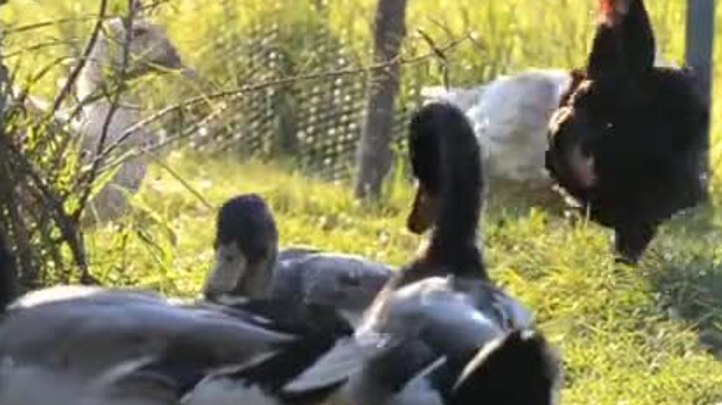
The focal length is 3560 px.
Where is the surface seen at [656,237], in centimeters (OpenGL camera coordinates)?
(106, -13, -1272)

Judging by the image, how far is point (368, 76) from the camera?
1394 cm

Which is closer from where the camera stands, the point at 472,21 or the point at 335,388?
the point at 335,388

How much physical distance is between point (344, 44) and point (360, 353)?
858cm

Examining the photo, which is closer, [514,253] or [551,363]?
[551,363]

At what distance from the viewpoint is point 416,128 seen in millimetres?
9411

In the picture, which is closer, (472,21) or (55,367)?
(55,367)

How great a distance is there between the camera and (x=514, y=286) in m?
12.0

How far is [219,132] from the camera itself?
1625 centimetres

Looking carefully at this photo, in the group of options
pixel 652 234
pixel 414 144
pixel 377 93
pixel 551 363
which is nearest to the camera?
pixel 551 363

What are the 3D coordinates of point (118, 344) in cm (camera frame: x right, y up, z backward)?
(-52, -30, -757)

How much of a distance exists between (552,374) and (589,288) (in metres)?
4.25

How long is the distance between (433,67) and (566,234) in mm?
3006

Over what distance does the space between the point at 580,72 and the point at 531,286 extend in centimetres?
91

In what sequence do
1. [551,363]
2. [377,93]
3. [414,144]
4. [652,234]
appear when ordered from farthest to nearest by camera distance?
[377,93], [652,234], [414,144], [551,363]

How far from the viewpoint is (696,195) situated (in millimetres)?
12076

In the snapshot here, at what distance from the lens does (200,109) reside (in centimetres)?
1220

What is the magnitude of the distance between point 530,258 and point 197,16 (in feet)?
16.8

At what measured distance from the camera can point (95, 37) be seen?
10.1 metres

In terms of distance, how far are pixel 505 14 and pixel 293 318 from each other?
8274mm

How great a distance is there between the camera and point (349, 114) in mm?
15988

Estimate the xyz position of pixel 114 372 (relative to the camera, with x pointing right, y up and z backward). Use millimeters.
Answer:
(-518, -358, -7498)

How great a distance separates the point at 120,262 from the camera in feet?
36.6
